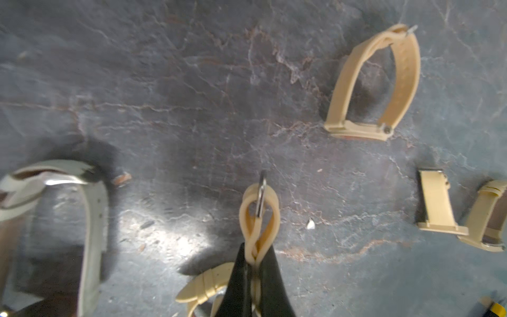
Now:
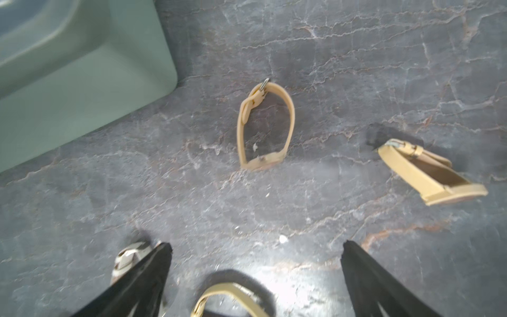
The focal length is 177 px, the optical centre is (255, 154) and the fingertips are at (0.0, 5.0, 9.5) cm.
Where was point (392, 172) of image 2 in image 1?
[411, 193]
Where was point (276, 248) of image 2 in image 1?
[298, 233]
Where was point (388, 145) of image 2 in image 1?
[440, 173]
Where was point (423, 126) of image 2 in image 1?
[444, 166]
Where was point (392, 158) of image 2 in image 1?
[433, 184]
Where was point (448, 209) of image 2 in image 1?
[418, 233]
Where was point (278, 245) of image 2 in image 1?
[302, 229]
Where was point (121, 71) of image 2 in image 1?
out of view
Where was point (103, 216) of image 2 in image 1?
out of view
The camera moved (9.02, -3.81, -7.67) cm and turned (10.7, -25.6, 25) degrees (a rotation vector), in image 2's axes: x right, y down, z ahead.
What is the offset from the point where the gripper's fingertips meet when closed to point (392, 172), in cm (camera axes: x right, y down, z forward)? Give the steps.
Match in image 1: (411, 193)
Lens distortion: small
With the camera's turn undone = (411, 193) rotated by (-10.7, 25.6, -25) degrees = (702, 112)
Shift in x = 702 - 392 = 310 px
Pixels from centre = 702 - 255 = 447 px
Depth = (focal length · move right - pixels from centre · move ahead) / shift = (177 · 9.02 - 447 · (-7.67)) / 310 = (1596.54 - (-3428.49)) / 310 = 5025.03 / 310 = 16.2 cm
Right of the camera = (x - centre x) · depth / focal length = (392 - 255) · 16.2 / 177 = 12.5 cm
Down from the camera = (y - centre y) · depth / focal length = (172 - 154) · 16.2 / 177 = 1.6 cm
Offset = (right, down, depth) - fingertips = (12.5, 1.6, 16.2) - (0.0, 5.0, 9.5) = (12.5, -3.4, 6.7) cm
If I closed now, would that point be between the fingertips? no
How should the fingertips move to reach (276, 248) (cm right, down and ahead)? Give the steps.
Match in image 1: (298, 233)
Lens distortion: small
With the camera's turn undone = (298, 233) rotated by (-10.7, 25.6, -25) degrees = (469, 251)
Shift in x = 469 - 276 = 193 px
Pixels from centre = 469 - 255 = 214 px
Depth = (focal length · move right - pixels from centre · move ahead) / shift = (177 · 9.02 - 214 · (-7.67)) / 193 = (1596.54 - (-1641.38)) / 193 = 3237.92 / 193 = 16.8 cm
Right of the camera ≈ 2.0 cm
Down from the camera ≈ 8.4 cm
Offset = (right, down, depth) - fingertips = (2.0, 8.4, 16.8) - (0.0, 5.0, 9.5) = (2.0, 3.4, 7.3) cm
If I closed now, would that point be between the fingertips? no
